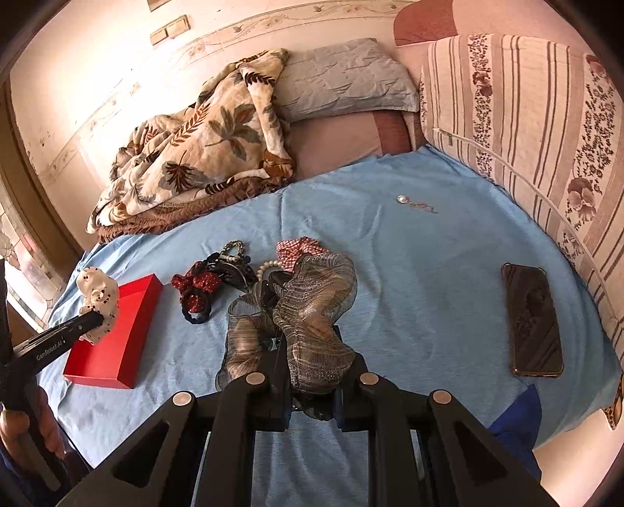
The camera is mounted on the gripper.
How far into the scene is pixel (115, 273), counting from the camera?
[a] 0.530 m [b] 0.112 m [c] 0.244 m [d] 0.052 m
[a] 0.530 m
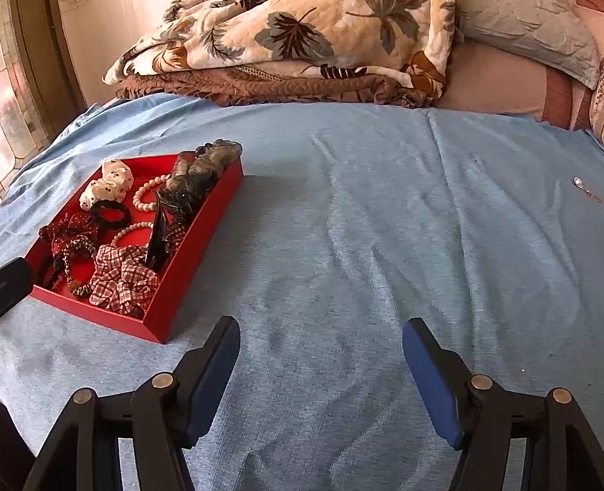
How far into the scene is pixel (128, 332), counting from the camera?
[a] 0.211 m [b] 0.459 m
[a] 0.211 m
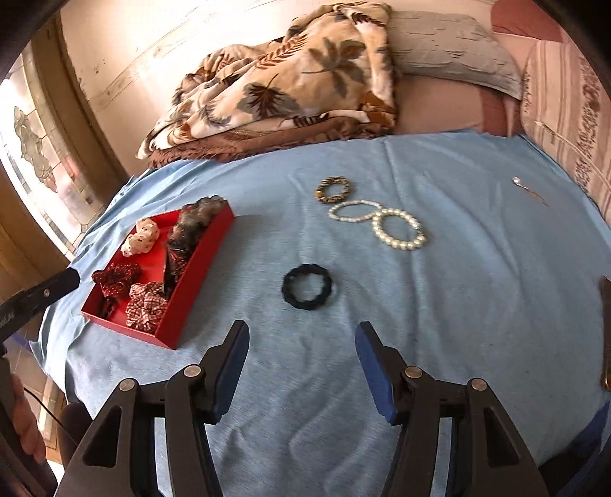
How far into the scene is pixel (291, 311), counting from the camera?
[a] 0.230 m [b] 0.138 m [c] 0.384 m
[a] 0.230 m
